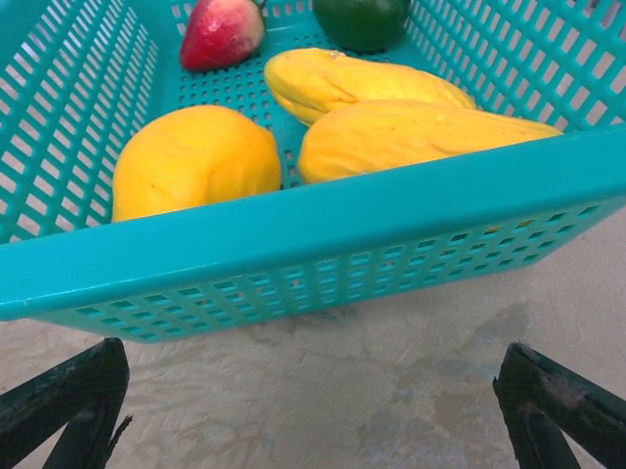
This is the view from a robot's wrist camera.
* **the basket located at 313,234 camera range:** 7.0 cm
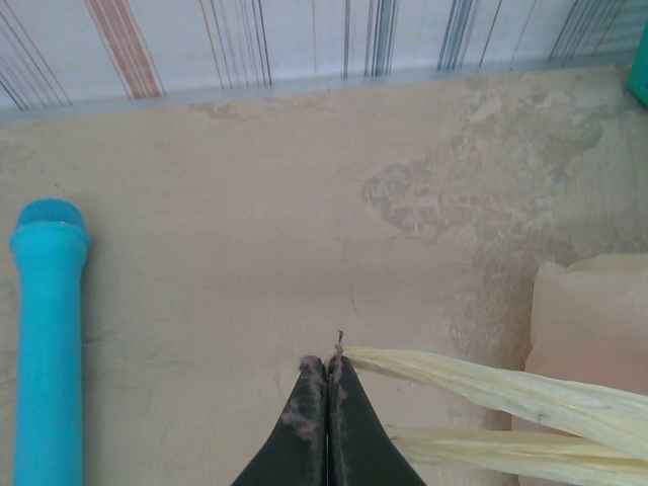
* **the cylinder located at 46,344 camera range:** 24.0 cm
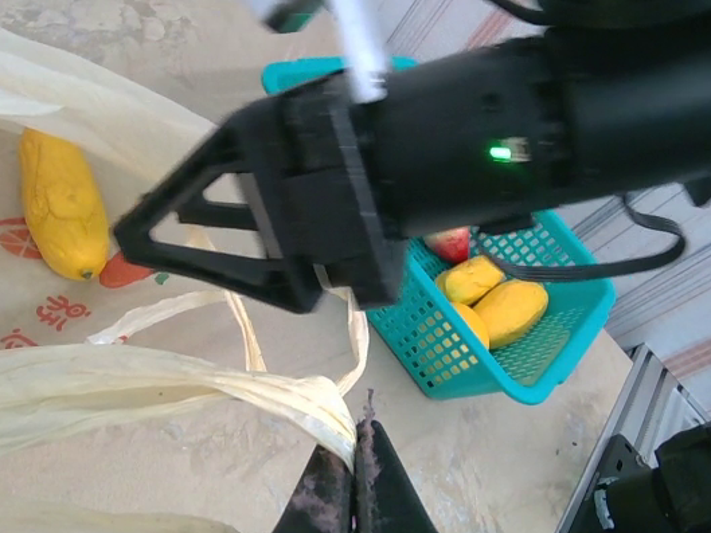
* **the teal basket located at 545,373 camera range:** 40.7 cm
